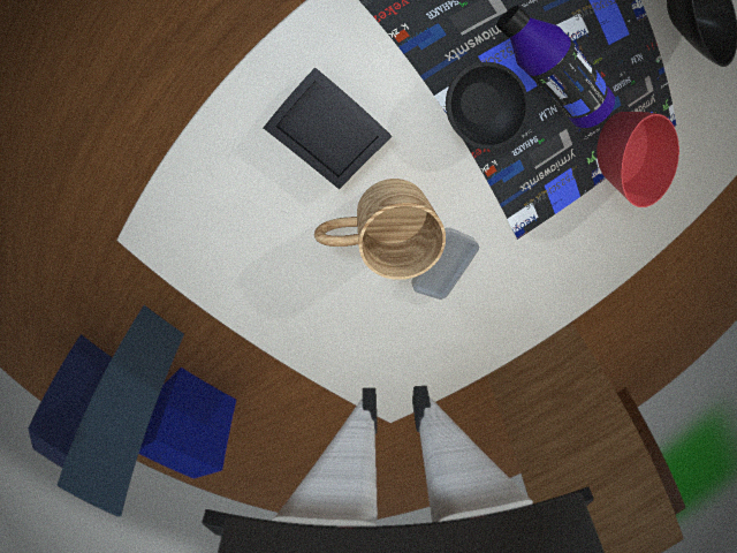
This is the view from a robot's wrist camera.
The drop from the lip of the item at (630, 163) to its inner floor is 5.0 cm.
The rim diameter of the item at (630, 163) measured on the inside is 11.1 cm.
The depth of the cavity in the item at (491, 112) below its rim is 2.1 cm.
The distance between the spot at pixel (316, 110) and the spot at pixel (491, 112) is 16.6 cm.
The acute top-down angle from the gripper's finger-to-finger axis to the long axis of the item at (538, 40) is 33°.
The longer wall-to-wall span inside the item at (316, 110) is 7.6 cm.
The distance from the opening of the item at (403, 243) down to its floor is 6.3 cm.
